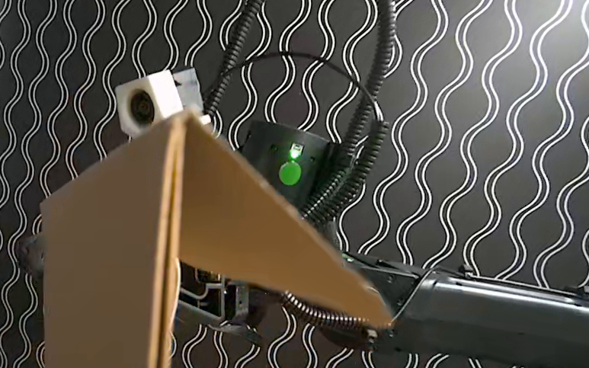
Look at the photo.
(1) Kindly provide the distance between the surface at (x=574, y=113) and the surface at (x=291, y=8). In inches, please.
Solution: 14.2 in
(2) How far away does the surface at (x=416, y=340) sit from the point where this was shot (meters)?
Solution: 0.398 m
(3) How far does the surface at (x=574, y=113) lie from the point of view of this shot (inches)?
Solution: 29.9 in
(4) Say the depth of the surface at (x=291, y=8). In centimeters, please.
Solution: 75.3 cm
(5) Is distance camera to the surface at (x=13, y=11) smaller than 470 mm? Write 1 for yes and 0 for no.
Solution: 0
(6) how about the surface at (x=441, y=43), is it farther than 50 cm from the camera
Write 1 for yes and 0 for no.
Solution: 1
